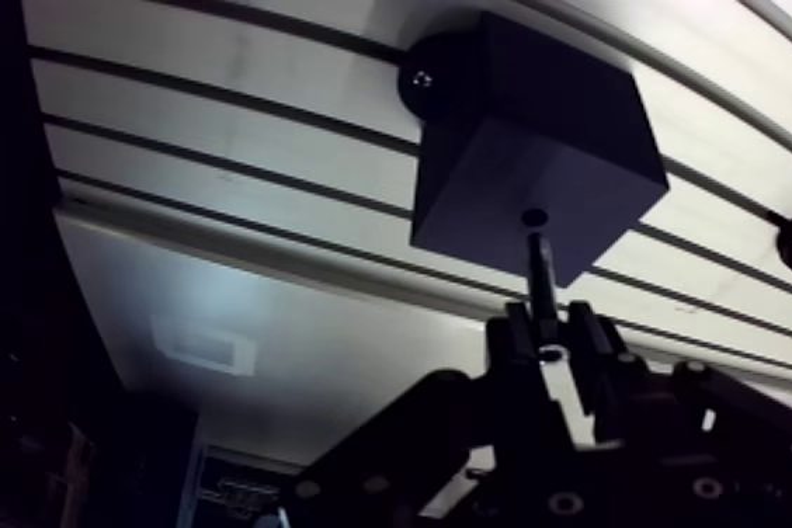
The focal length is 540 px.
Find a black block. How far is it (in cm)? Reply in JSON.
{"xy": [534, 139], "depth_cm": 16.8}
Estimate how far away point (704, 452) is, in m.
0.091
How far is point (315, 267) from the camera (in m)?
0.356
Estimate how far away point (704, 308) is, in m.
0.384
